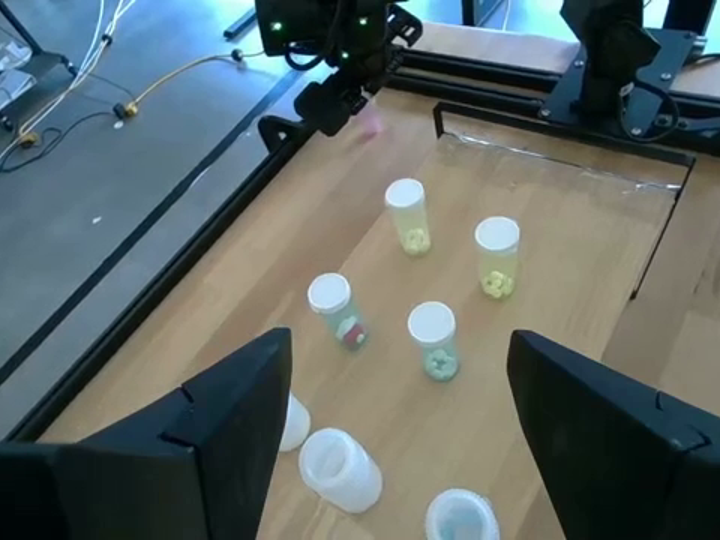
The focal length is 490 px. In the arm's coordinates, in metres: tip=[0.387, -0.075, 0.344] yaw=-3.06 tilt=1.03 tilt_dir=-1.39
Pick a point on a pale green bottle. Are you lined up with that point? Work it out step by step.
Pale green bottle: at (434, 338)
Where the gripper would land if lowered straight down: (434, 509)
Offset right in the image ≈ 0.008 m
Offset up in the image ≈ 0.087 m
Image right, in the arm's axes = (cos(yaw), sin(yaw)) = (cos(-3.06), sin(-3.06)) = (-0.997, -0.082)
Image up, in the arm's axes = (-sin(yaw), cos(yaw)) = (0.082, -0.997)
Move = offset right × image right + offset up × image up = 0.008 × (-0.997, -0.082) + 0.087 × (0.082, -0.997) = (-0.001, -0.087) m
New position = tip + move = (0.387, -0.075) + (-0.001, -0.087) = (0.386, -0.162) m
Length of the move = √((-0.001)² + (-0.087)²) = 0.087 m
Lined up (within 0.02 m)? 0.087 ≥ 0.02, so no
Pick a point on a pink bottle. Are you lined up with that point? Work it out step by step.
Pink bottle: at (332, 306)
Where the gripper would land if lowered straight down: (434, 509)
Offset right in the image ≈ -0.051 m
Offset up in the image ≈ 0.118 m
Image right, in the arm's axes = (cos(yaw), sin(yaw)) = (cos(-3.06), sin(-3.06)) = (-0.997, -0.082)
Image up, in the arm's axes = (-sin(yaw), cos(yaw)) = (0.082, -0.997)
Move = offset right × image right + offset up × image up = -0.051 × (-0.997, -0.082) + 0.118 × (0.082, -0.997) = (0.061, -0.113) m
New position = tip + move = (0.387, -0.075) + (0.061, -0.113) = (0.448, -0.188) m
Length of the move = √(0.061² + (-0.113)²) = 0.128 m
Lined up (within 0.02 m)? 0.128 ≥ 0.02, so no
